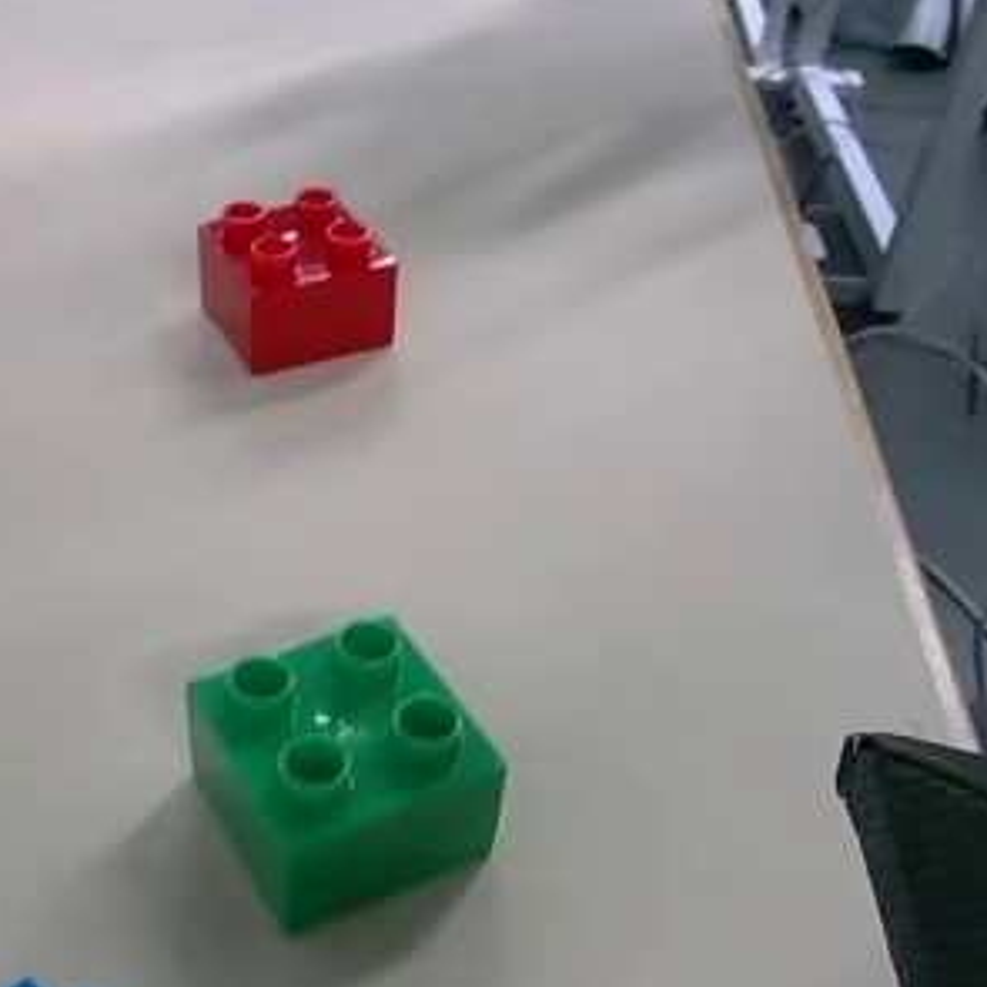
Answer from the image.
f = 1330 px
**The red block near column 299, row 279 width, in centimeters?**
4.0

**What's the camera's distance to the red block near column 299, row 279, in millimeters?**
252

